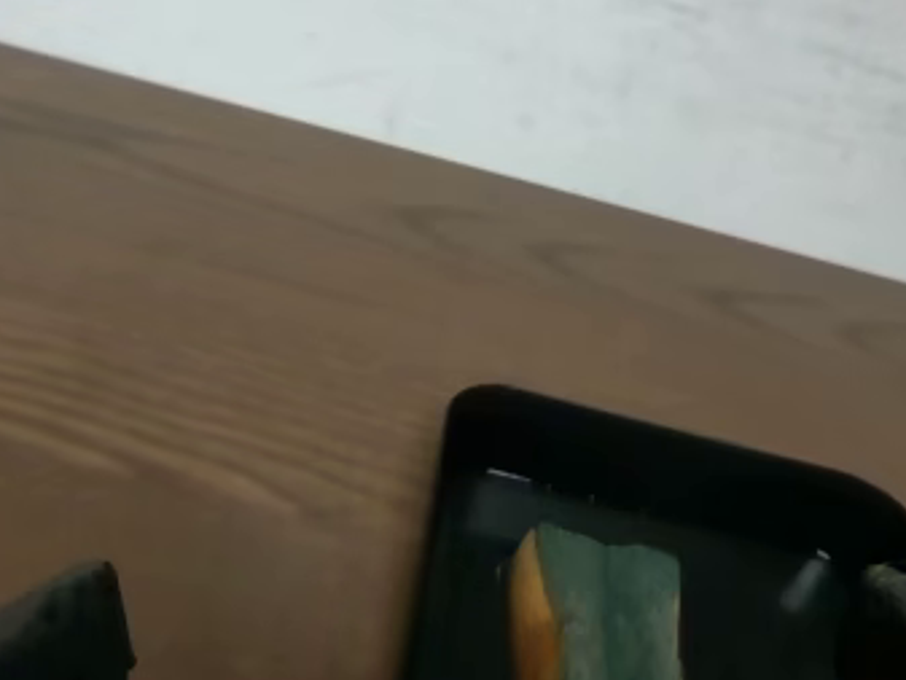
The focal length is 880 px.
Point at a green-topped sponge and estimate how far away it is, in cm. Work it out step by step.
Location: (595, 595)
Edge pixels: (514, 654), (676, 654)
Size in pixels = 676 - 514 = 162 px
Actual size ~ 4.9 cm
Depth = focal length * actual size / size in pixels = 880 * 4.9 / 162 = 26.6 cm
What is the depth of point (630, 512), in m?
0.358
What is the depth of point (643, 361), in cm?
45.8
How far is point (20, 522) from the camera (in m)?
0.277
